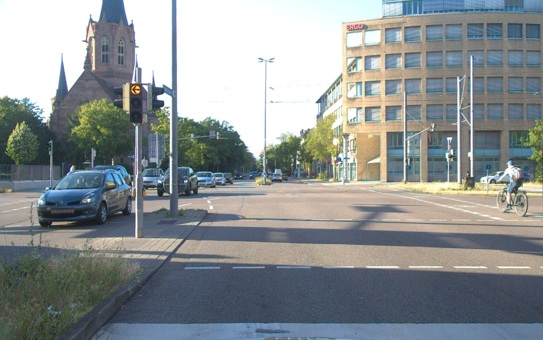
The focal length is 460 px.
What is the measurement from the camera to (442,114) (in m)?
63.4

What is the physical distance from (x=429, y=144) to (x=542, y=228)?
2164 inches

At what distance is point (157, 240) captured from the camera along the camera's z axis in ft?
31.0

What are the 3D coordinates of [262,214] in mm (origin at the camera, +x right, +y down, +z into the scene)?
(-422, 1453, 14678)

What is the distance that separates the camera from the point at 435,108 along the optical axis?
63.7 m

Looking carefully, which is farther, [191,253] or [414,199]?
[414,199]

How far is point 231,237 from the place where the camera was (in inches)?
392

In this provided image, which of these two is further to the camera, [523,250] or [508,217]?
[508,217]

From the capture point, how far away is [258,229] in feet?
36.5

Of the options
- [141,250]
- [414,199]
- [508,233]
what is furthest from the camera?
[414,199]

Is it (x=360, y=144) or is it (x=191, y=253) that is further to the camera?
(x=360, y=144)

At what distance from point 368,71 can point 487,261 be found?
200 ft

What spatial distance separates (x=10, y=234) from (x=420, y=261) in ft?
31.6

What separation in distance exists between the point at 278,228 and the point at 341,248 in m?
2.91

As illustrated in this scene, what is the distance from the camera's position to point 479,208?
54.5 ft

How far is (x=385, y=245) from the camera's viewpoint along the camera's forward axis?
29.4ft

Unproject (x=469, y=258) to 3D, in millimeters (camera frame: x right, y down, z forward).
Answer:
(3284, 1480, 7771)

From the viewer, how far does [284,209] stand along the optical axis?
16580 mm

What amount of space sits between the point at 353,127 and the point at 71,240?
59042mm

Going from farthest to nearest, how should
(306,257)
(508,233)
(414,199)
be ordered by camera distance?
(414,199), (508,233), (306,257)

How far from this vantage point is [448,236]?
10.2 metres

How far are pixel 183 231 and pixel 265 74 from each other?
46.4m

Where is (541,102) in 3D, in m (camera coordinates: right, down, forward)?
(36.96, -8.62, 63.50)
